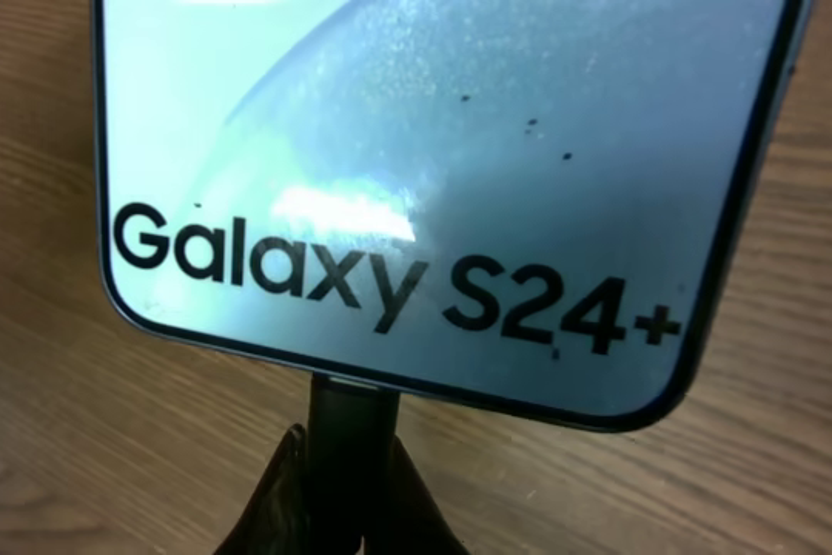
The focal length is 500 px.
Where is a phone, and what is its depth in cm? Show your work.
Location: (422, 184)
Edge pixels: (99, 215), (743, 215)
Size in pixels = 743 - 99 = 644 px
Physical size ≈ 7.3 cm
Depth = focal length · physical size / size in pixels = 500 · 7.3 / 644 = 5.7 cm
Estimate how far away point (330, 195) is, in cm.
5.8
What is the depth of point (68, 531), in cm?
23.8
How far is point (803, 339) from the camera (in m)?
0.192
